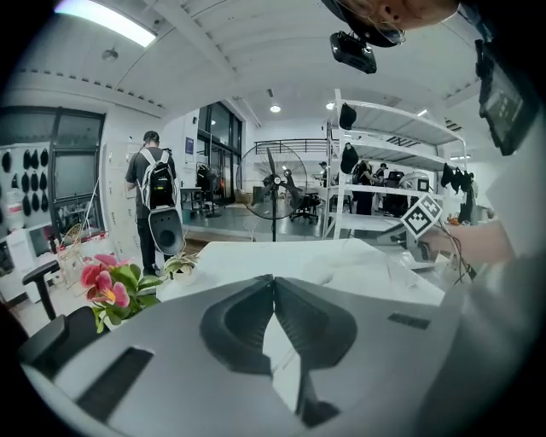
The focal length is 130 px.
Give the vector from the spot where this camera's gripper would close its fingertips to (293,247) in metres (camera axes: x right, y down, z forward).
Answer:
(0.076, 0.075, 0.402)

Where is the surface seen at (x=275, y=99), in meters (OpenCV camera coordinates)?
(0.164, -5.225, 4.627)

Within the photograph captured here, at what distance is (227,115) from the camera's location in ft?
15.830

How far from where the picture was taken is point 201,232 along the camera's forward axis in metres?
2.201

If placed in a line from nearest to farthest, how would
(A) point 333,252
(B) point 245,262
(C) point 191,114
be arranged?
(B) point 245,262, (A) point 333,252, (C) point 191,114

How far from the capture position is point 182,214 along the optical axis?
7.963ft

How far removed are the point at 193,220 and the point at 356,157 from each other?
3.162m

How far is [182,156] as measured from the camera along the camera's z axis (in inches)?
105.79

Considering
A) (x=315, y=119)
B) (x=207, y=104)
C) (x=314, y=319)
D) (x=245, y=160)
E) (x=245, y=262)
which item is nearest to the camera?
(x=314, y=319)

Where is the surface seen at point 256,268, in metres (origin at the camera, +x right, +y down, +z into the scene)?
(-0.047, 0.155, 0.361)

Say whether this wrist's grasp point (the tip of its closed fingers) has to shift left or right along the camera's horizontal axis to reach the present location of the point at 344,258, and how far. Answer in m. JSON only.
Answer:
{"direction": "right", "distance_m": 0.244}

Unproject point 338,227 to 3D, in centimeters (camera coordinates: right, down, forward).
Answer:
(63.0, 11.4, 115.2)

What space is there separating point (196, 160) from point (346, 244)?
405.4 centimetres

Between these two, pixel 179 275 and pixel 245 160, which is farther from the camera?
pixel 245 160

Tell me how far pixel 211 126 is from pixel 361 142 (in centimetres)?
505.3

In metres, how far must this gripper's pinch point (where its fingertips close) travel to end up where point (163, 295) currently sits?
0.299

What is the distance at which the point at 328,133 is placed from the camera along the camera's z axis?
145.8 centimetres

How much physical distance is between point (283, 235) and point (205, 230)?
1463mm

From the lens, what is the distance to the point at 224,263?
37.8cm

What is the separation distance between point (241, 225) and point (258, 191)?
1.347 metres

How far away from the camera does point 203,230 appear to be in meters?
2.258

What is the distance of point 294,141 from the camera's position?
21.313 ft

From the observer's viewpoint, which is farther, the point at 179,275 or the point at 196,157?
the point at 196,157

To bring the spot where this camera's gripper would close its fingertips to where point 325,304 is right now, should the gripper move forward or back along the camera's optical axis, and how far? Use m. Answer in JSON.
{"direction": "back", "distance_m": 0.047}

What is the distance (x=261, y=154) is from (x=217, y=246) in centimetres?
102.5

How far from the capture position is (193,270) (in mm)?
266
